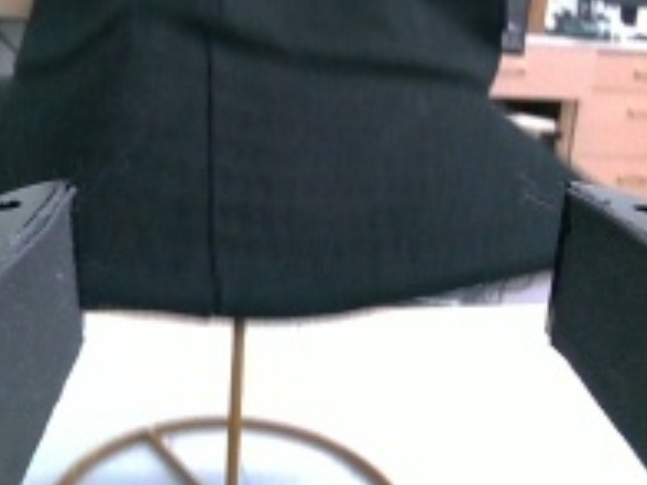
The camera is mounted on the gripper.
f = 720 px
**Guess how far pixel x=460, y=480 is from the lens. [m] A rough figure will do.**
0.37 m.

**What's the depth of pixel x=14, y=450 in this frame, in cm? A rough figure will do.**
8 cm.

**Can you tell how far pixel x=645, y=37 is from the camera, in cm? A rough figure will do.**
310 cm.

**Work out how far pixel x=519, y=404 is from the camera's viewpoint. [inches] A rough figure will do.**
18 in.

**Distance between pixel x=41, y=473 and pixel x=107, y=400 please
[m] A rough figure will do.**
0.07 m.

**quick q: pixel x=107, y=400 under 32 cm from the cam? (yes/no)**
No.

